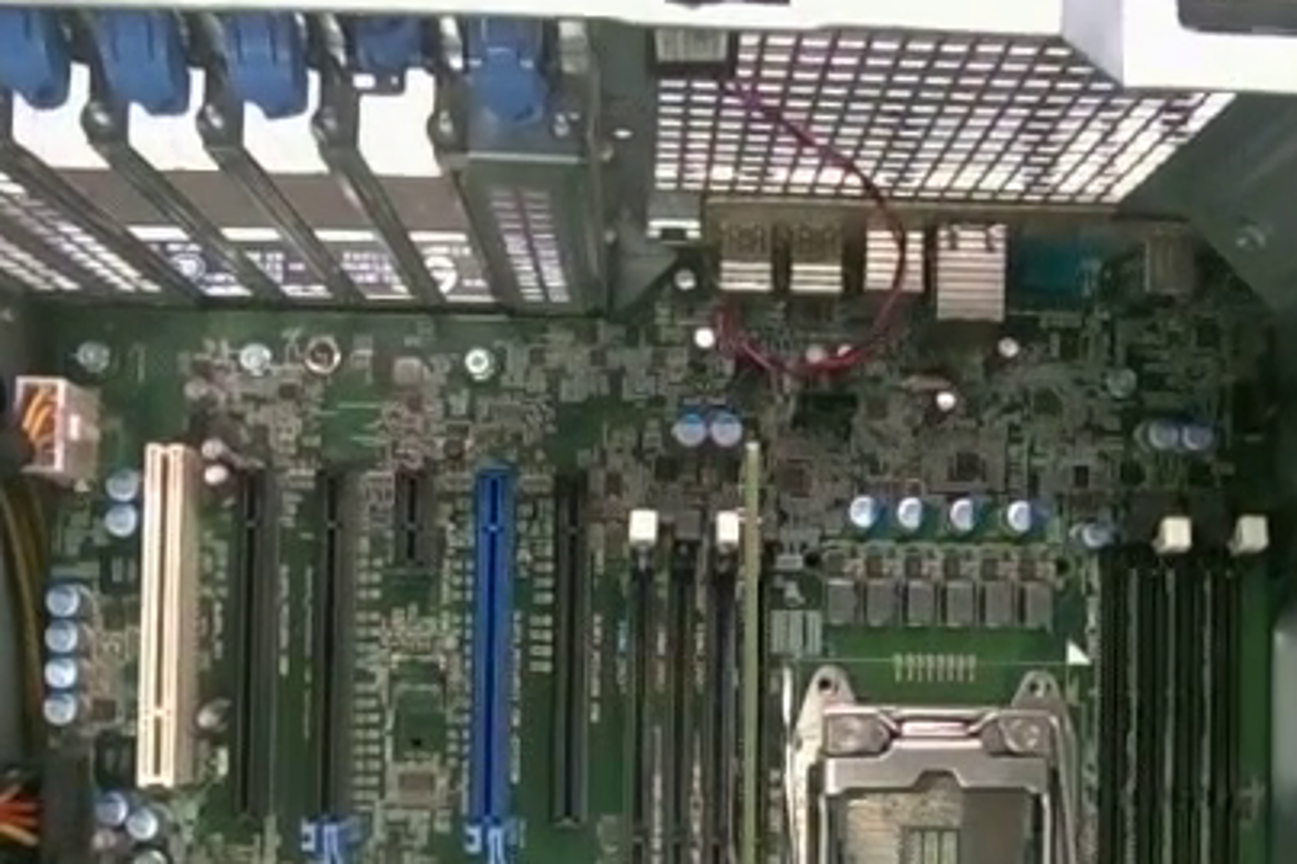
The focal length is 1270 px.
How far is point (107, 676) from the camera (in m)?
0.327
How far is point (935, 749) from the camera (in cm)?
32.8
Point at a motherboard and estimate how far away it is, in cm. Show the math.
Pixel: (582, 701)
Endpoints: (97, 817), (1264, 755)
Span in the image = √((1264 - 97)² + (817 - 755)²) = 1169 px
Real span ≈ 30.4 cm
Depth = focal length × real span / span in the image = 1270 × 30.4 / 1169 = 33.0 cm
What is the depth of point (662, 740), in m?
0.331
